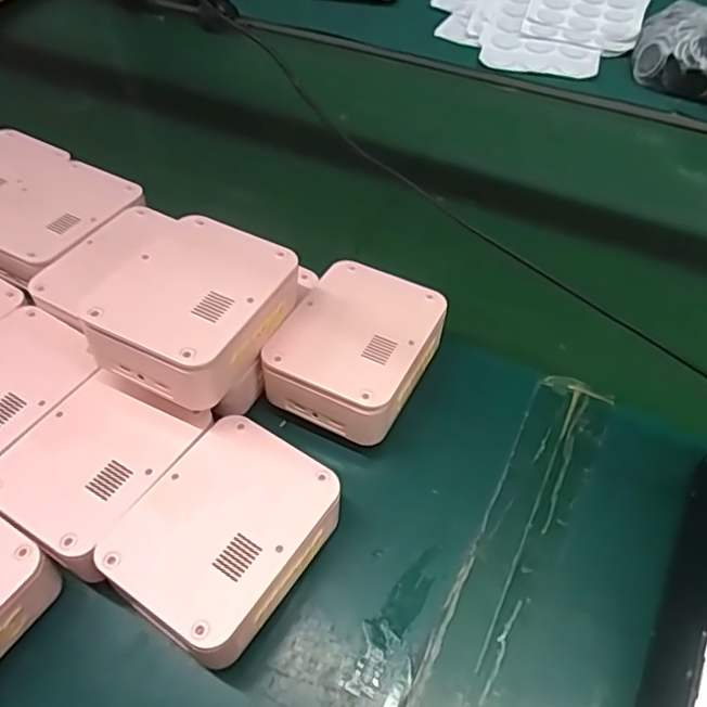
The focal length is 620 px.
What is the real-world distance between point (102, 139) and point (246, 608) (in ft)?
2.58

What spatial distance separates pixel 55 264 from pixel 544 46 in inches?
24.54

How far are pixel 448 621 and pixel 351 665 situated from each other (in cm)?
6.5

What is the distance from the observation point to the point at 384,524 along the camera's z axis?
0.42 meters

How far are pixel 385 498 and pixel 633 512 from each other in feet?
0.55

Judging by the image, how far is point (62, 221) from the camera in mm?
525

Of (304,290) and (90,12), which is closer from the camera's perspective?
(304,290)

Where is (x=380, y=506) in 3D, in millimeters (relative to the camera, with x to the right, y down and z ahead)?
(18, 106, 432)

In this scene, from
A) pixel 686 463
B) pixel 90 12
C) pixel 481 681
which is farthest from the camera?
pixel 90 12

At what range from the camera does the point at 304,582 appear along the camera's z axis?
40.9 centimetres

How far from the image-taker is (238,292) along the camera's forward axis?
408 mm

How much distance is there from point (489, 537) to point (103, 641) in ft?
0.83

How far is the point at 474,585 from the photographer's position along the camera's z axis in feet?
1.31

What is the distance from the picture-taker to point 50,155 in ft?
1.91

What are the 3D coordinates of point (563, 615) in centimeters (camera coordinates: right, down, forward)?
(13.0, 16.2, 38.7)

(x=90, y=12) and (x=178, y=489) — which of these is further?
(x=90, y=12)

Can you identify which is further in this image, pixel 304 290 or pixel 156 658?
pixel 304 290

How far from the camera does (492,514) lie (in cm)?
42.3

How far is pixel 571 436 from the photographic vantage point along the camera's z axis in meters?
0.45

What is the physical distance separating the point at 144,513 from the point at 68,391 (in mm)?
119

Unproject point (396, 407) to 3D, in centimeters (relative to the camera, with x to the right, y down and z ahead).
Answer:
(3.0, 3.7, 43.3)

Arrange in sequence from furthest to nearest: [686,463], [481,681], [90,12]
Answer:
1. [90,12]
2. [686,463]
3. [481,681]

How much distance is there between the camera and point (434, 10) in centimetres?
83.0
